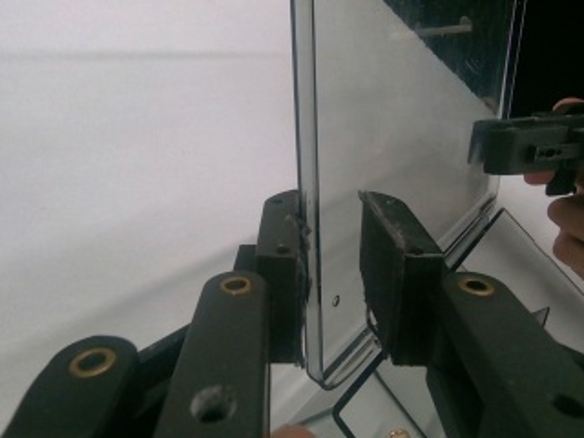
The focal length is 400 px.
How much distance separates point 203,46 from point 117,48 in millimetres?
59

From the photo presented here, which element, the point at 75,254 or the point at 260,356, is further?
the point at 75,254

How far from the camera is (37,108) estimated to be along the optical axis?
0.161 metres

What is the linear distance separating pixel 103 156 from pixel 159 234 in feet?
0.139

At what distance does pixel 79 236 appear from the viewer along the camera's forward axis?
0.139 m

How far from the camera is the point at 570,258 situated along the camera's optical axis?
10.57 inches

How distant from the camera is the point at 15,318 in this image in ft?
0.378

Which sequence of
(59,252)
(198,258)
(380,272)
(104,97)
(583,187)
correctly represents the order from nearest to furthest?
(380,272) → (59,252) → (198,258) → (104,97) → (583,187)

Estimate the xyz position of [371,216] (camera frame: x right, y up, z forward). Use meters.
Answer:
(0.020, 0.001, 0.098)

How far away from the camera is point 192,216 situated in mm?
170

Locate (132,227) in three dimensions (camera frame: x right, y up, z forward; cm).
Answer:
(-6.1, -0.3, 15.2)

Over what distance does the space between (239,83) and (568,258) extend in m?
0.250

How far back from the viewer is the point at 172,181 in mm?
175

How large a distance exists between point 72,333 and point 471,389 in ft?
0.369

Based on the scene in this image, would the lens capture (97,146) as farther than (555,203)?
No

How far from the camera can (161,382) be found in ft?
0.219

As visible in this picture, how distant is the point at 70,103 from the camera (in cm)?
17.1

